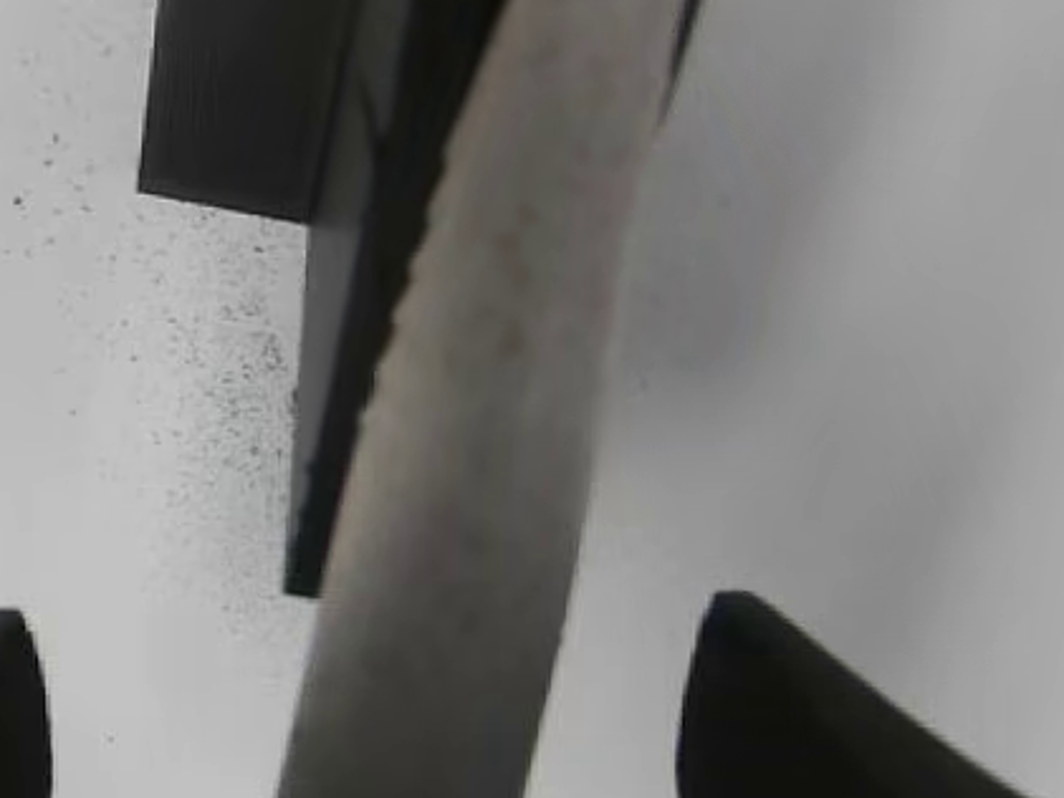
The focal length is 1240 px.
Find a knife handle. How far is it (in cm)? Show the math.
Location: (481, 493)
Edges: (346, 480), (580, 533)
Size in pixels = sqrt((580 - 346)^2 + (533 - 480)^2) = 240 px
True size ≈ 1.7 cm
Distance = focal length * true size / size in pixels = 1240 * 1.7 / 240 = 8.8 cm
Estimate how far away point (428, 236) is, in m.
0.09
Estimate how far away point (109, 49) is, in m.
0.20
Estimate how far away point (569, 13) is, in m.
0.08
